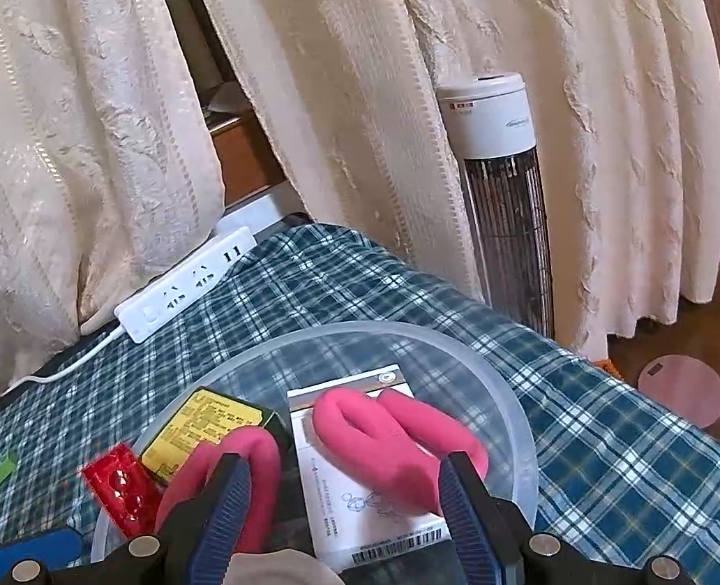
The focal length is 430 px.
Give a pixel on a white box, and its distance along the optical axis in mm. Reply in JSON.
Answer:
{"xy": [366, 508], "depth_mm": 156}

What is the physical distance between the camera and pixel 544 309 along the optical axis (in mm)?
680

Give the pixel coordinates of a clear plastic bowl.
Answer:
[523,438]

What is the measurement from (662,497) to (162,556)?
18.3 centimetres

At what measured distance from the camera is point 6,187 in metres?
0.36

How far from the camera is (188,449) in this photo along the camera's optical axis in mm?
205

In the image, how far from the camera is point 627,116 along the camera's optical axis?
2.428 feet

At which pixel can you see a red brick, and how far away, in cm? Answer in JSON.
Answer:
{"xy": [118, 487], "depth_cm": 18.1}

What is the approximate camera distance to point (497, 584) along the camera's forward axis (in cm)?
6.0

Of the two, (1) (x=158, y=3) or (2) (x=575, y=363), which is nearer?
(2) (x=575, y=363)

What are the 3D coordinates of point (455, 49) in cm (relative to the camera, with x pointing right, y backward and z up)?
(13.6, -53.9, 35.2)

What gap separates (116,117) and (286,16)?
0.25 m

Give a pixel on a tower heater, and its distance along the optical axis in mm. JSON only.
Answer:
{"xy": [499, 194], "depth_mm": 558}

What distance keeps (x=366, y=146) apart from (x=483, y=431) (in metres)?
0.41

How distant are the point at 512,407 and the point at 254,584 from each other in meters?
0.13

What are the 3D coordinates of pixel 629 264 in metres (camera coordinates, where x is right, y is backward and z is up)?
(0.679, -0.936, 0.090)

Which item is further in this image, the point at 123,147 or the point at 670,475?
the point at 123,147

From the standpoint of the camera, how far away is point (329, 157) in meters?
0.56

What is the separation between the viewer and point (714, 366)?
35.64 inches

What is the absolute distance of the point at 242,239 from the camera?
0.50 m

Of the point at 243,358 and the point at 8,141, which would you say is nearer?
the point at 243,358
